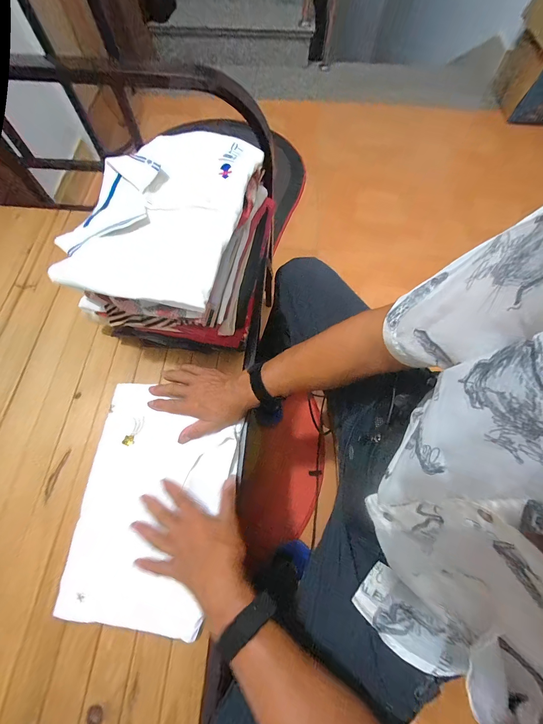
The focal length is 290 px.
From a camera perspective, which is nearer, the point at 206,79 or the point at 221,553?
the point at 221,553

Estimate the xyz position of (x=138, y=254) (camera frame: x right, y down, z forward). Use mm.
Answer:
(-174, -142, 380)

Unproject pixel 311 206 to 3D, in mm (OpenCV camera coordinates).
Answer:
(170, -667, 1239)

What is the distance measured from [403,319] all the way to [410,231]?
3.858 ft

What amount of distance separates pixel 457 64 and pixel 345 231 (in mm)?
1558

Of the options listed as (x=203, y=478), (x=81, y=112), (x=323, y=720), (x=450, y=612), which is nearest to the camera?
(x=323, y=720)

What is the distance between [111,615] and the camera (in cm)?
38.9

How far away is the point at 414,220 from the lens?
1278 mm

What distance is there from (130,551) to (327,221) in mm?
1290

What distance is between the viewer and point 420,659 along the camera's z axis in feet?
1.089

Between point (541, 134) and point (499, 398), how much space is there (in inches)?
84.29

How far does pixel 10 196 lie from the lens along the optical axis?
84.5 cm

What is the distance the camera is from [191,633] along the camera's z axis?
37.8cm

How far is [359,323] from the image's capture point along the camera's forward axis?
35.3 centimetres

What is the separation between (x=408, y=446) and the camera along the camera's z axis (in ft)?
0.931

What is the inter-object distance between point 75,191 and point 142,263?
3.951 feet

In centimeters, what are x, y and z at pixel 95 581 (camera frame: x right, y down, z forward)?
(-24.5, 30.6, 40.3)

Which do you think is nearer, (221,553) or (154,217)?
(221,553)

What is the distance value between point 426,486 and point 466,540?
5.5 centimetres

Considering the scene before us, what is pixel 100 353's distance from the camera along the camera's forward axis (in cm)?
54.8

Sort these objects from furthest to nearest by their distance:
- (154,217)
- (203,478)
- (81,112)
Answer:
(81,112) > (203,478) > (154,217)

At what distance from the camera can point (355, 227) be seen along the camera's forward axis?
1250 millimetres

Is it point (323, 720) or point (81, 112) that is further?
point (81, 112)
